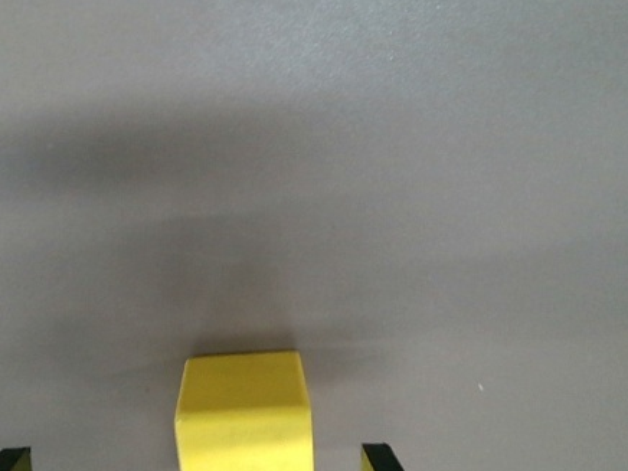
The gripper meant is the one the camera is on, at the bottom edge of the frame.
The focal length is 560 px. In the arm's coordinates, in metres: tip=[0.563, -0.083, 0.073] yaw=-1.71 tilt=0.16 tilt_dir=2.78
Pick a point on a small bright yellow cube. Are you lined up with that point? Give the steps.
Small bright yellow cube: at (245, 437)
Going straight down, the gripper lands at: (212, 342)
Offset right in the picture ≈ 0.014 m
Offset up in the picture ≈ -0.016 m
Picture right, in the arm's axes = (cos(yaw), sin(yaw)) = (cos(-1.71), sin(-1.71)) = (-0.139, -0.990)
Picture up, in the arm's axes = (-sin(yaw), cos(yaw)) = (0.990, -0.139)
Move = offset right × picture right + offset up × picture up = 0.014 × (-0.139, -0.990) + (-0.016) × (0.990, -0.139) = (-0.018, -0.012) m
New position = tip + move = (0.563, -0.083) + (-0.018, -0.012) = (0.545, -0.095) m
Distance to move = √((-0.018)² + (-0.012)²) = 0.022 m
Lined up (within 0.02 m)? 0.022 ≥ 0.02, so no
